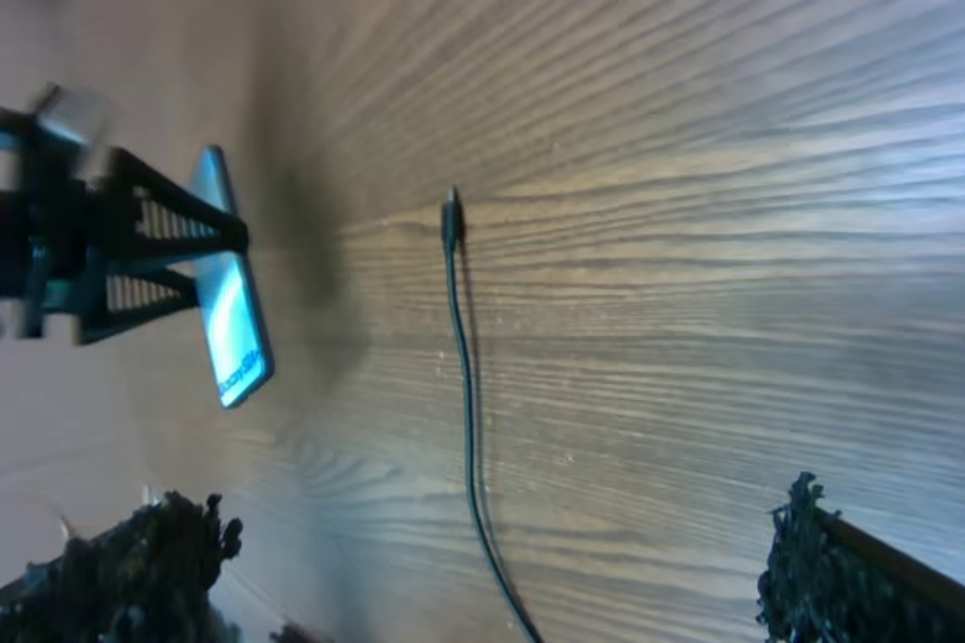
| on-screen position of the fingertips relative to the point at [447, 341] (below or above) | below |
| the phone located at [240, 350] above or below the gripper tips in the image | above |
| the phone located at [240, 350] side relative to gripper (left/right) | left |
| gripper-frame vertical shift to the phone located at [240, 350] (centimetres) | down 8.9 |
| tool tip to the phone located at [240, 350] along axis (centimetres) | 23.1 |
